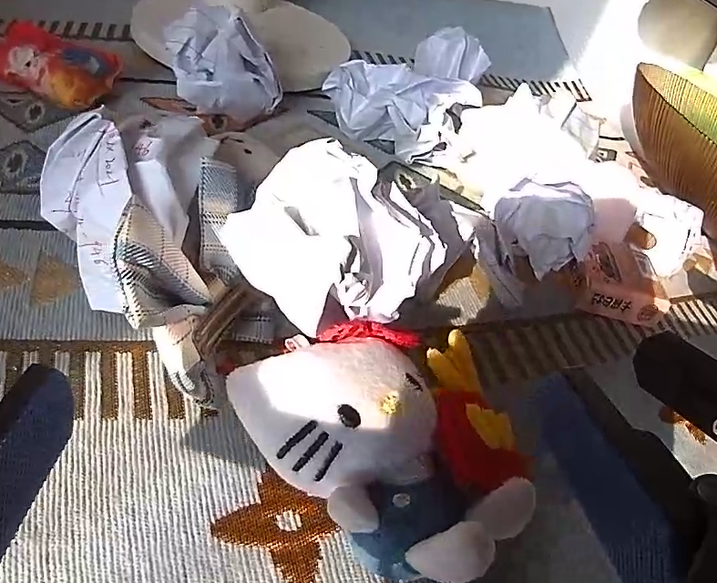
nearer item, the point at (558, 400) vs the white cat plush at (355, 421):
The point at (558, 400).
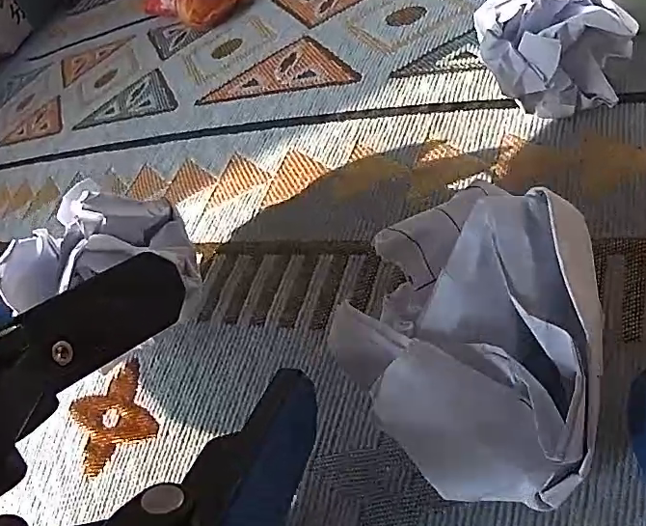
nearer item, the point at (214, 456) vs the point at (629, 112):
The point at (214, 456).
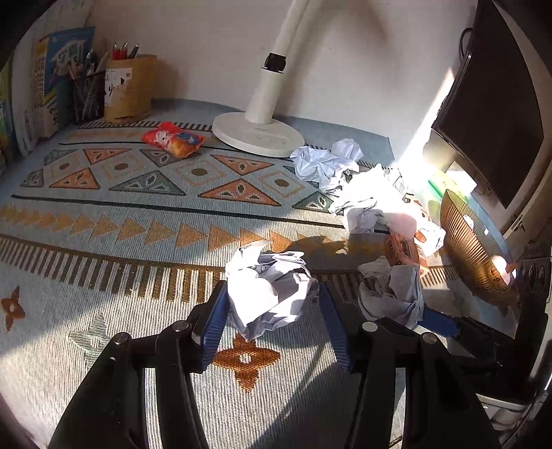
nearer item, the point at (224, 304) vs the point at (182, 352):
The point at (182, 352).
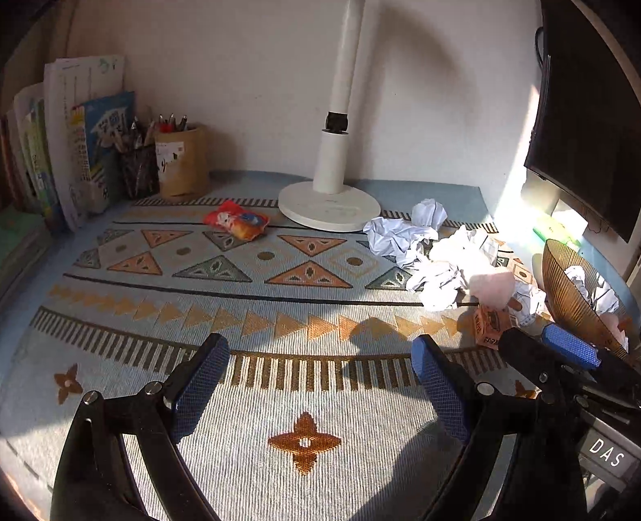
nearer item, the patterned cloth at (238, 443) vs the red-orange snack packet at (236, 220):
The patterned cloth.
